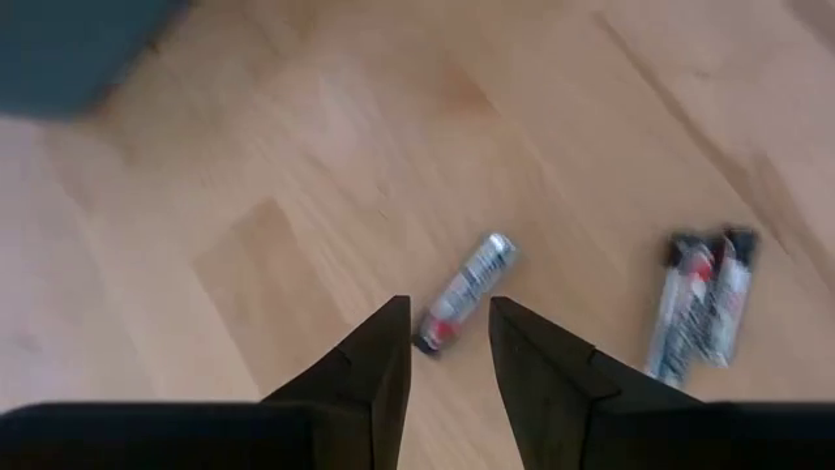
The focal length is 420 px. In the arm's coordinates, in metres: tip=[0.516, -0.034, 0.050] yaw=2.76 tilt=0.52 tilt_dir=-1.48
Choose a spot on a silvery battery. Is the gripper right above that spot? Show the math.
Silvery battery: pixel (491, 260)
Where the gripper would land: (481, 305)
Offset right in the image ≈ 0.004 m
Offset up in the image ≈ 0.016 m
Image right, in the arm's axes = (cos(yaw), sin(yaw)) = (cos(2.76), sin(2.76)) = (-0.928, 0.372)
Image up, in the arm's axes = (-sin(yaw), cos(yaw)) = (-0.372, -0.928)
Move = offset right * image right + offset up * image up = 0.004 * (-0.928, 0.372) + 0.016 * (-0.372, -0.928) = (-0.010, -0.013) m
Goal = tip + move = (0.516, -0.034) + (-0.010, -0.013) = (0.506, -0.047) m
Length of the move = sqrt((-0.010)^2 + (-0.013)^2) = 0.016 m
Lined up (within 0.02 m)? 0.016 < 0.02, so yes
